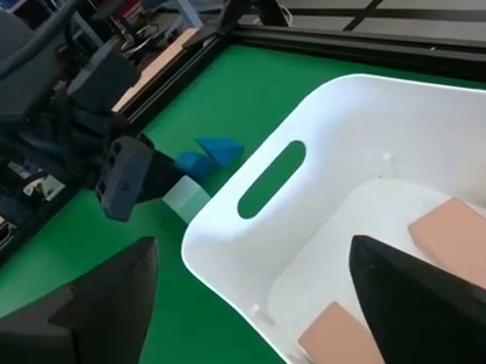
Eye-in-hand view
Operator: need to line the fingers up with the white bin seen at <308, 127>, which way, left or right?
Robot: right
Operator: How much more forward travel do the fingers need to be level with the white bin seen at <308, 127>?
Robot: approx. 11.6 cm
